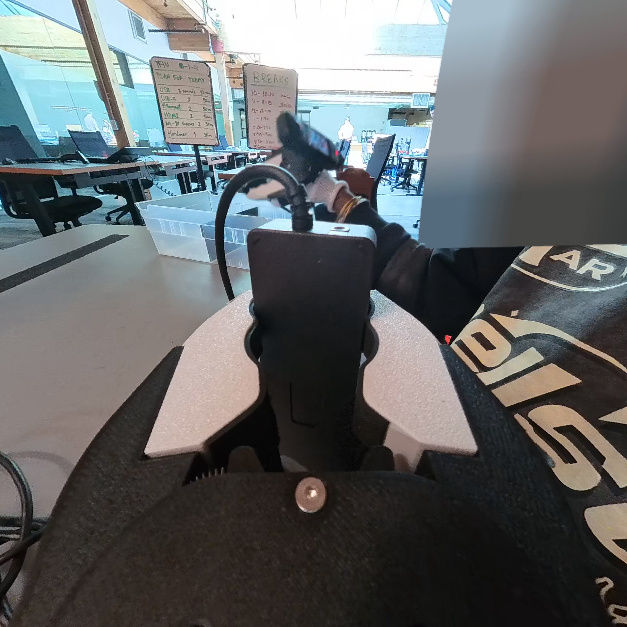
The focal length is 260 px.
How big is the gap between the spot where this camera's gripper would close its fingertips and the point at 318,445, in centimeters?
7.7

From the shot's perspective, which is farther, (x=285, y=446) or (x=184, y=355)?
(x=285, y=446)

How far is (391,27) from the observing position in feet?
15.709

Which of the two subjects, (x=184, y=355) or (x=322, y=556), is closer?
(x=322, y=556)

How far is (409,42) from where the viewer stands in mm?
4882

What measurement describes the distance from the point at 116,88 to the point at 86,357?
5060 mm

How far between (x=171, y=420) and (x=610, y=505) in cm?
23.6

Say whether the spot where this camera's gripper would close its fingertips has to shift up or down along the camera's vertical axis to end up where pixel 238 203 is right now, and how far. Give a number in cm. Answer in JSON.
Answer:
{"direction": "up", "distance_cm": 24.6}

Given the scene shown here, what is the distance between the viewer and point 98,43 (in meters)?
3.219

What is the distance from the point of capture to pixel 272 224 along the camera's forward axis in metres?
0.099

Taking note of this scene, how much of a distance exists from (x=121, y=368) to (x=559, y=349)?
1.279 ft

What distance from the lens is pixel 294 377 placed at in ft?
0.384

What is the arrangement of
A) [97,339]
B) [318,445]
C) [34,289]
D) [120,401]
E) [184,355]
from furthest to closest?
[34,289]
[97,339]
[120,401]
[318,445]
[184,355]

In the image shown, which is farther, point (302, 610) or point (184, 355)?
point (184, 355)

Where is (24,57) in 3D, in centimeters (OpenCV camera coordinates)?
(-400.0, -354.8, 364.3)

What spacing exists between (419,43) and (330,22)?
1673 mm

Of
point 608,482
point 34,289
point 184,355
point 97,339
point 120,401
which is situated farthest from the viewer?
point 34,289

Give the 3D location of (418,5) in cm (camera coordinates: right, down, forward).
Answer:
(184.4, -540.1, 460.7)

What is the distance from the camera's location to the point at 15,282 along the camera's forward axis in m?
0.431

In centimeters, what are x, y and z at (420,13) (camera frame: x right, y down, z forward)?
(190.6, -532.2, 467.3)

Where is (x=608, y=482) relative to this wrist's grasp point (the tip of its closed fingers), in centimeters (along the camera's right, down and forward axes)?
(17.2, 10.8, 1.0)

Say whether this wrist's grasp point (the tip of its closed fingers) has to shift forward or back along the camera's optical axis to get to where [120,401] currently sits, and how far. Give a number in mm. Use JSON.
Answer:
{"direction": "forward", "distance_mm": 94}

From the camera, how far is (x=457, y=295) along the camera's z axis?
380 mm

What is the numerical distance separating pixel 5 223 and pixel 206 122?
12.781ft

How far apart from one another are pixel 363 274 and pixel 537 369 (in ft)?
0.663

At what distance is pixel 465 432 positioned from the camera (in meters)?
0.064

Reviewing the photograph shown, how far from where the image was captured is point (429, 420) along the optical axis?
0.067 meters
